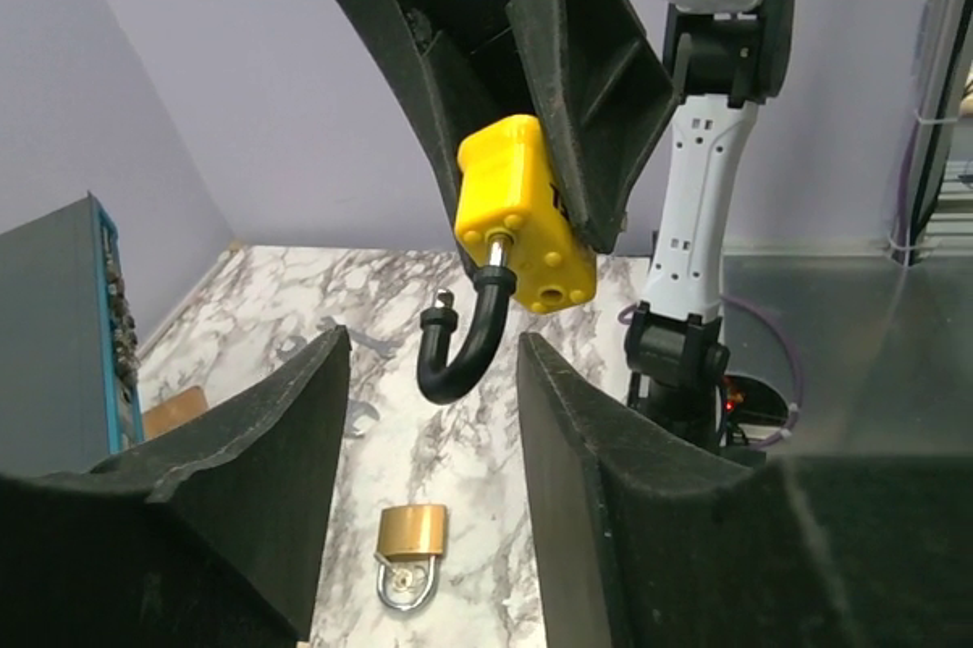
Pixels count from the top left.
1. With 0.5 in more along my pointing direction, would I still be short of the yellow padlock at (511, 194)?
Yep
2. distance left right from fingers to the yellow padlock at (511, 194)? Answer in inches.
right 0.8
